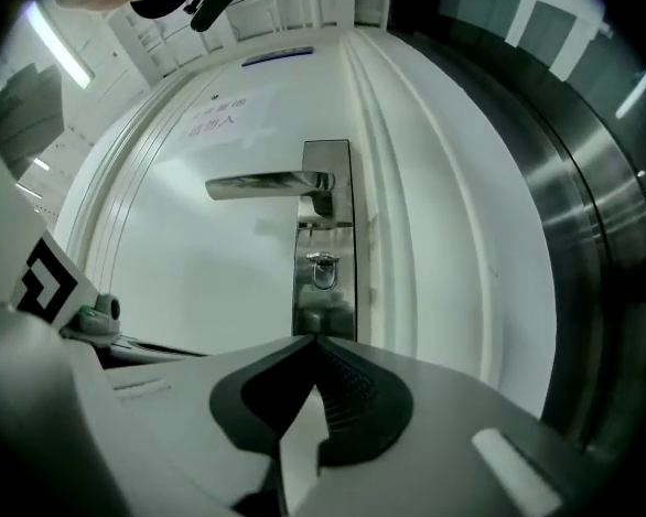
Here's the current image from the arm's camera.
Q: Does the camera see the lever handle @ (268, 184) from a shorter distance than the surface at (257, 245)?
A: Yes
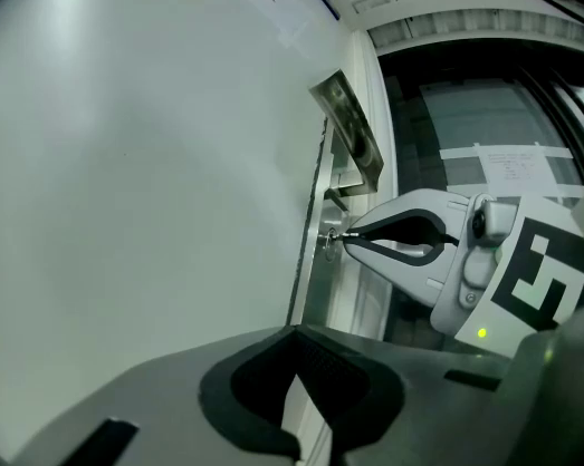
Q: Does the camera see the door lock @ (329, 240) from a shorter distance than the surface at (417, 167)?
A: Yes
